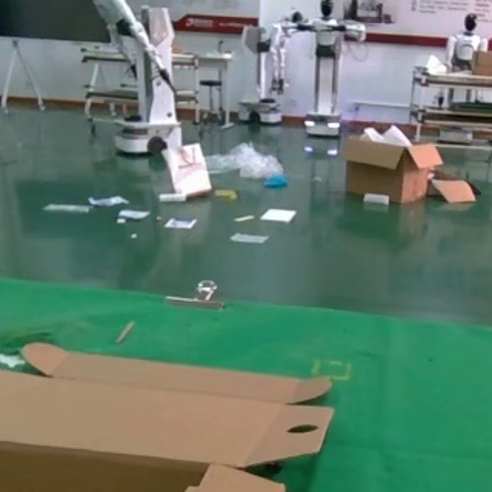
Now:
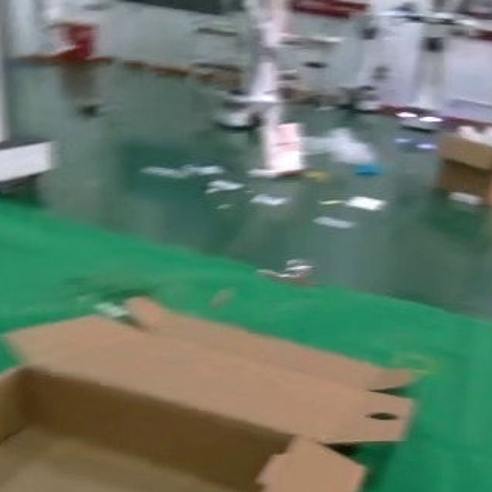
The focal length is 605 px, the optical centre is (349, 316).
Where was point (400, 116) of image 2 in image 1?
[304, 125]
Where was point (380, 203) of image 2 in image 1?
[294, 214]
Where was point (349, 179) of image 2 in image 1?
[260, 193]
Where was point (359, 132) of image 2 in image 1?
[264, 146]
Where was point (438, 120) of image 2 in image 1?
[342, 125]
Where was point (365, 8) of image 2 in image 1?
[255, 22]
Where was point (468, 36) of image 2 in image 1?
[360, 40]
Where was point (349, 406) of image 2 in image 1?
[266, 424]
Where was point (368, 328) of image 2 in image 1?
[283, 341]
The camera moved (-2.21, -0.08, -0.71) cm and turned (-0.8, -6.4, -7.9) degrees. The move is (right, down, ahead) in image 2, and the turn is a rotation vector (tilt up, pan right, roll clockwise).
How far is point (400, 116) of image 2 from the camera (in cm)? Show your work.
Match in image 1: (304, 125)
Lens distortion: small
Without the rotation = (304, 125) rotated by (0.8, 6.4, 7.9) degrees = (399, 116)
Parallax in x = 399 - 400 = -1 px, too small to triangulate
Depth by eye ≈ 595.9 cm
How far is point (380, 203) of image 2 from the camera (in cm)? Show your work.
Match in image 1: (294, 214)
Lens distortion: small
Without the rotation = (294, 214) rotated by (0.8, 6.4, 7.9) degrees = (377, 204)
Parallax in x = 377 - 380 = -3 px, too small to triangulate
Depth by eye ≈ 387.0 cm
